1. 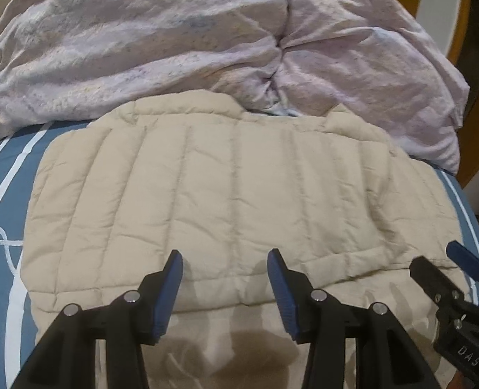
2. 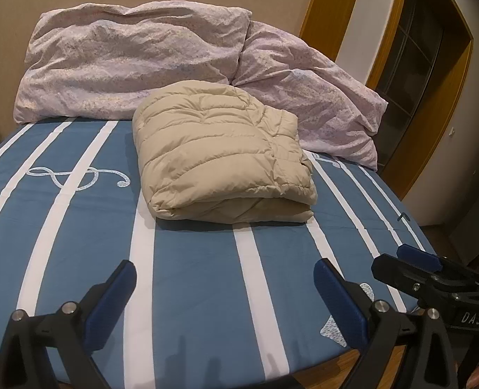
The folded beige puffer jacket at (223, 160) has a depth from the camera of 27 cm.
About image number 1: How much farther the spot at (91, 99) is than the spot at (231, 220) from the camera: 10 cm.
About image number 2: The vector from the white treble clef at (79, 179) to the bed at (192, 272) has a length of 23 cm.
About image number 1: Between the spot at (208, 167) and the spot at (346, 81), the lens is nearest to the spot at (208, 167).
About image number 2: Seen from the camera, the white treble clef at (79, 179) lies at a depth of 28 cm.
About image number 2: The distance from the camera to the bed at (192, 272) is 23 cm.
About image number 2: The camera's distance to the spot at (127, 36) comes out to 36 cm.
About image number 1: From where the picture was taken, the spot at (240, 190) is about 16 cm away.
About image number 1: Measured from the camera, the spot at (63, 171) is 15 cm away.
